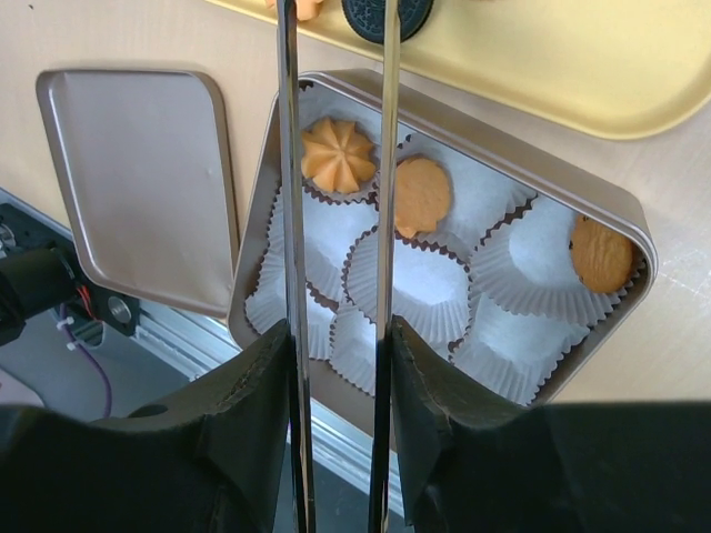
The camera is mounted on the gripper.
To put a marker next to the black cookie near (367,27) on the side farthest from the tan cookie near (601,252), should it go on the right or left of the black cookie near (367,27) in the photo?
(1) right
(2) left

(2)

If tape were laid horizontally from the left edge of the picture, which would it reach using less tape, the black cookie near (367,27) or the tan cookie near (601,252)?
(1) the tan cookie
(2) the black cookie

(2)

